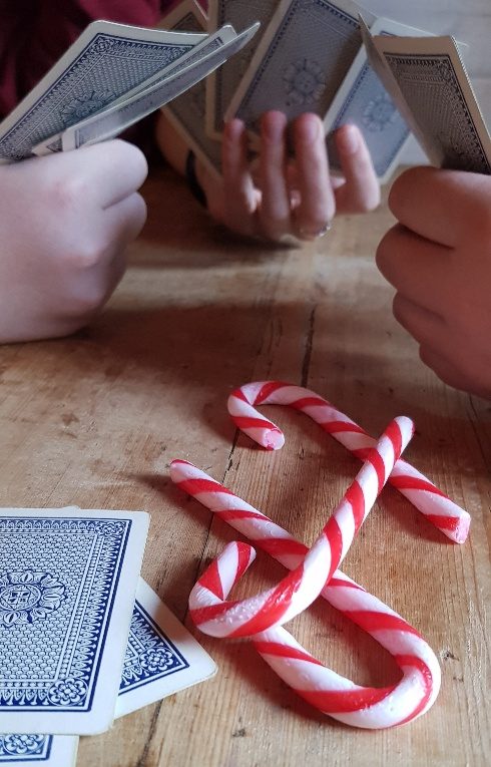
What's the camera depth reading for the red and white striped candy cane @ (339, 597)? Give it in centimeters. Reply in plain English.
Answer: The distance between the camera and the red and white striped candy cane @ (339, 597) comes out to 37.8 centimeters.
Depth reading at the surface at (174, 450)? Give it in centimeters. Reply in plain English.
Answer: The distance between the camera and the surface at (174, 450) comes out to 46.8 centimeters.
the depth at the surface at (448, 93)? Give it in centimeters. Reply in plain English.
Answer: Along the camera's viewing axis, the surface at (448, 93) is 48.4 centimeters out.
